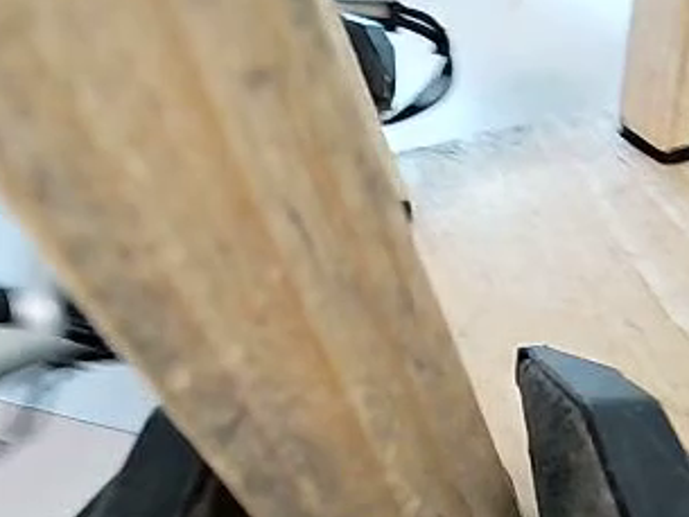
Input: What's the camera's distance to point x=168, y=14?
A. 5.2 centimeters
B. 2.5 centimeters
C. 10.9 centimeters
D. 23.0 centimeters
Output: A. 5.2 centimeters
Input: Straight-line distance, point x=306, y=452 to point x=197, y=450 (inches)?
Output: 0.4 inches
